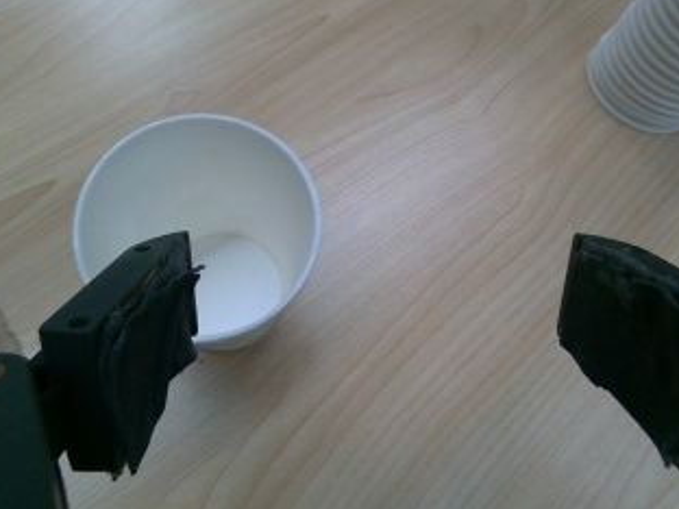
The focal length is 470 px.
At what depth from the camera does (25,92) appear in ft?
0.77

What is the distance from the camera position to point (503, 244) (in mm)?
239

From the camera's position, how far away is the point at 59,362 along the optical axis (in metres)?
0.07

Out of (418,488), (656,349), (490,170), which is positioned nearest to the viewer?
(656,349)

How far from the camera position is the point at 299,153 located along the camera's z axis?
242mm

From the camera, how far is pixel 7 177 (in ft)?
0.71

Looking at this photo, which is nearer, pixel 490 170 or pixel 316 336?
pixel 316 336

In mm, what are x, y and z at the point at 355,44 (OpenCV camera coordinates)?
(9, -122, 273)

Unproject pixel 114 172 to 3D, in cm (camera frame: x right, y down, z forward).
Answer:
(-7.0, -2.5, 14.4)

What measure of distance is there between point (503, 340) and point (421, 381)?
45 millimetres

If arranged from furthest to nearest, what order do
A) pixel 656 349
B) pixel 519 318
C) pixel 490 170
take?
pixel 490 170 → pixel 519 318 → pixel 656 349

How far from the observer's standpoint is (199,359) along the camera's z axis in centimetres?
19.9

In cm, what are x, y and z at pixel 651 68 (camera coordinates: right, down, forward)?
(16.4, -9.8, 24.8)

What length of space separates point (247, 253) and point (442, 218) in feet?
0.32

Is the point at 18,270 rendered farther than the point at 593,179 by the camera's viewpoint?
No

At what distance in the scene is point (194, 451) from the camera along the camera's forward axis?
187mm

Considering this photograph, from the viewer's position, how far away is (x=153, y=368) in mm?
82

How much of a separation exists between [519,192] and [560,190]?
0.02 metres

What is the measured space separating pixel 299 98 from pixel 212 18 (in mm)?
73

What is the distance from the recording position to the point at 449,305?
22.3cm

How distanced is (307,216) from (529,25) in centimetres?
23.7

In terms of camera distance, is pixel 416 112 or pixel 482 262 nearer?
pixel 482 262

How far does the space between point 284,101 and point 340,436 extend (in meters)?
0.17
